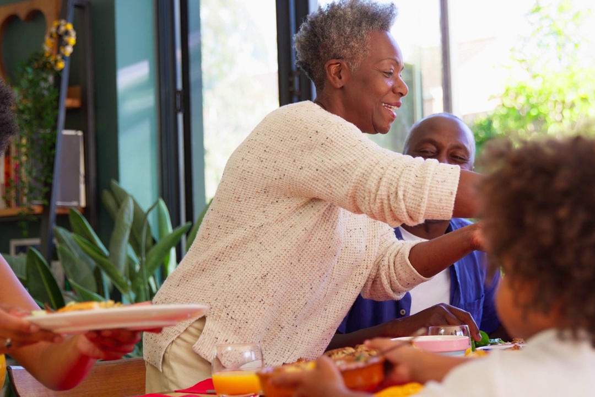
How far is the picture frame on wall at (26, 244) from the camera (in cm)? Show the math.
Endpoints: (9, 246), (40, 243)
True span ≈ 18.4 cm
Apparent span = √((40 − 9)² + (246 − 243)²) = 31 px
Focal length ≈ 760 px
Depth = focal length × true span ÷ apparent span = 760 × 18.4 ÷ 31 = 451.1 cm
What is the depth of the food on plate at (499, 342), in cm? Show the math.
Endpoints: (480, 334), (524, 343)
True span ≈ 10.5 cm
Apparent span = √((524 − 480)² + (343 − 334)²) = 45 px
Depth = focal length × true span ÷ apparent span = 760 × 10.5 ÷ 45 = 177.3 cm
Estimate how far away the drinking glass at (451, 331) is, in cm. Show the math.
Endpoints: (427, 329), (469, 331)
True span ≈ 8.0 cm
Apparent span = √((469 − 427)² + (331 − 329)²) = 42 px
Depth = focal length × true span ÷ apparent span = 760 × 8.0 ÷ 42 = 144.8 cm
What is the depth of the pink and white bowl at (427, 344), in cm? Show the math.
Endpoints: (392, 340), (469, 340)
True span ≈ 13.4 cm
Apparent span = 469 − 392 = 77 px
Depth = focal length × true span ÷ apparent span = 760 × 13.4 ÷ 77 = 132.3 cm
